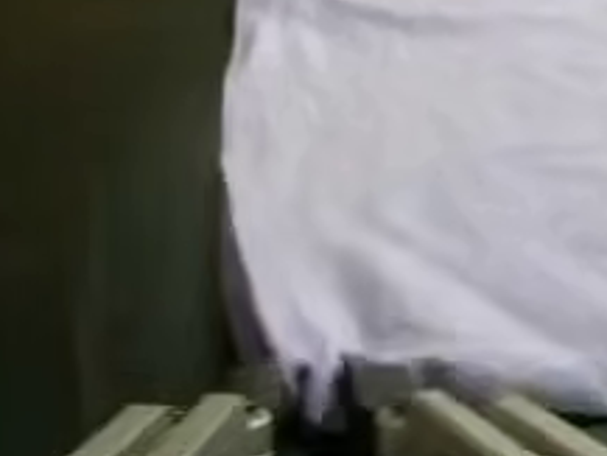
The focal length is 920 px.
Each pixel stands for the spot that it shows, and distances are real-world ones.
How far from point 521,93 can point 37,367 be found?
21.1 cm

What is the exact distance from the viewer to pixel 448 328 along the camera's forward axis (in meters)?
0.266

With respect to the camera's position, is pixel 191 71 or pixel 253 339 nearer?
pixel 253 339

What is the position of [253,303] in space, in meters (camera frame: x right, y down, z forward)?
(-0.015, 0.021, 0.268)

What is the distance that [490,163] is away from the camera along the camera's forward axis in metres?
0.320

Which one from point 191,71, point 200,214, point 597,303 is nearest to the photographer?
point 597,303

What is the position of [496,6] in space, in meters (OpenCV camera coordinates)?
(0.089, -0.102, 0.420)

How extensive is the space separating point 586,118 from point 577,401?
5.04 inches

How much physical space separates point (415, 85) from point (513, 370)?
0.146 m

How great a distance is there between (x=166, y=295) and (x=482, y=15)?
0.219 meters

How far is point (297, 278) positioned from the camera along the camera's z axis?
27.8 centimetres

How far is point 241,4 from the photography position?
0.423 meters

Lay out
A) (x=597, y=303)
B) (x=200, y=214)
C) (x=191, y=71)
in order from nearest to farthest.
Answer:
(x=597, y=303) < (x=200, y=214) < (x=191, y=71)

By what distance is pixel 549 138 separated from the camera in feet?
1.093

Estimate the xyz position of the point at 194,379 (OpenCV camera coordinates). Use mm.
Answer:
(-30, 41, 254)

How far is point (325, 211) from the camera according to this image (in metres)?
0.295

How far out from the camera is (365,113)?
34.7 centimetres

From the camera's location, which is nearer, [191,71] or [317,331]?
[317,331]

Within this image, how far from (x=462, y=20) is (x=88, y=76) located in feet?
0.549

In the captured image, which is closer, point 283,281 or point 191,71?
point 283,281

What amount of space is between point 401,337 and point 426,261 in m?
0.030

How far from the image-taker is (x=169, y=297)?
276 millimetres

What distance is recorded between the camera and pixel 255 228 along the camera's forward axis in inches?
11.26
